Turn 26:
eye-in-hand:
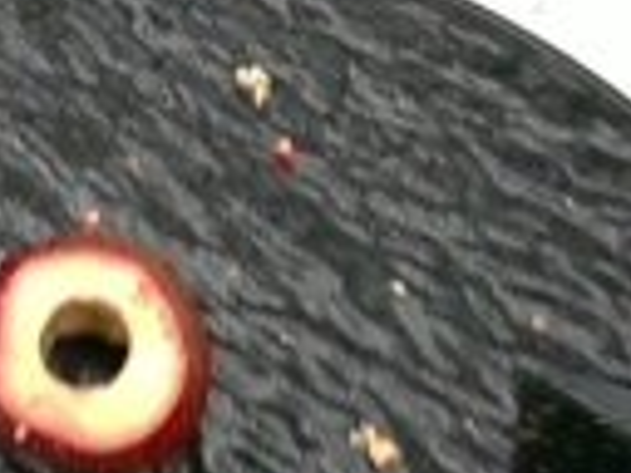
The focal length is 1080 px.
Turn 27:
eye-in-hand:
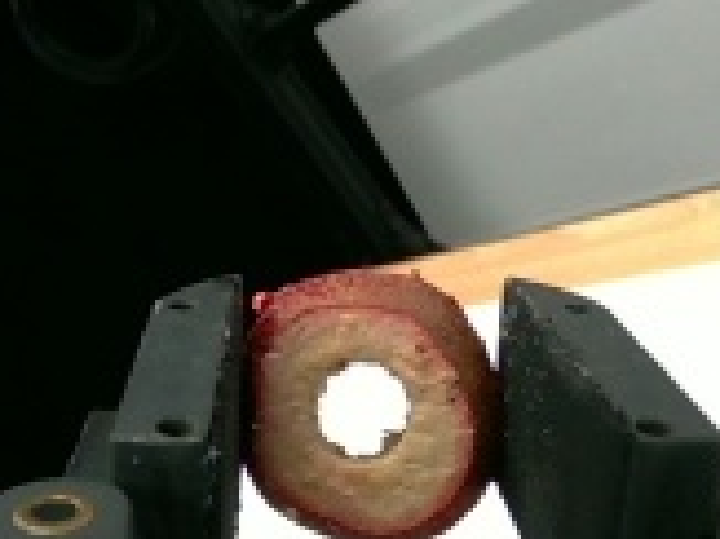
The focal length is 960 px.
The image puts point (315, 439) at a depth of 3.4 inches.
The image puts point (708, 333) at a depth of 15.0 inches.
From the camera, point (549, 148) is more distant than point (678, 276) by 49.9 inches.
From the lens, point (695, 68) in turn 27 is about 58.8 inches away.
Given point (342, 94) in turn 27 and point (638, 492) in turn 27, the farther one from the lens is point (342, 94) in turn 27.
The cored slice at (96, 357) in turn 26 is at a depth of 5.1 inches.
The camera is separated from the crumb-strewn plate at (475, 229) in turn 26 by 5.9 inches.
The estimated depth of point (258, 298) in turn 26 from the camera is 5.8 inches.
